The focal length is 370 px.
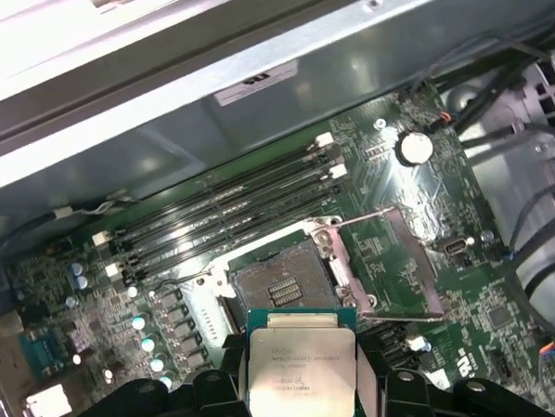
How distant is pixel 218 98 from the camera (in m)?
0.128

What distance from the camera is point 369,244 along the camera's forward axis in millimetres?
239

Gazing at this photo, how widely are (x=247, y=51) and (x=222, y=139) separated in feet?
0.317

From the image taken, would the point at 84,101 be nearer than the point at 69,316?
Yes

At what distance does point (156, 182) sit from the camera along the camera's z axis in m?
0.227

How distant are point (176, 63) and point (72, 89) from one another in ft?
0.084

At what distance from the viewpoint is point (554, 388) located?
0.784 ft

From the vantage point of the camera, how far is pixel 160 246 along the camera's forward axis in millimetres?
237

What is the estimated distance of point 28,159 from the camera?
89 millimetres

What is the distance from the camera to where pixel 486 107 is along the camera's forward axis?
246 millimetres

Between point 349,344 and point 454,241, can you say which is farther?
point 454,241

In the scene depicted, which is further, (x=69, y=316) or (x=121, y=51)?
(x=69, y=316)

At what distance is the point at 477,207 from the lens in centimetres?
23.8

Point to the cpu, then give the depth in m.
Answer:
[300, 365], 0.142 m

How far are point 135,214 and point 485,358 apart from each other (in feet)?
0.816

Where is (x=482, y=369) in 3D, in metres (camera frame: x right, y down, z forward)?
(0.135, 0.106, 0.239)

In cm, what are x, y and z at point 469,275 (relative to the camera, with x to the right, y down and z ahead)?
(12.6, 4.4, 23.9)

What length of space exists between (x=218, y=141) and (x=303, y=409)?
12.5 centimetres

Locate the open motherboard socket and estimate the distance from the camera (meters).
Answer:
(277,288), 0.237 meters
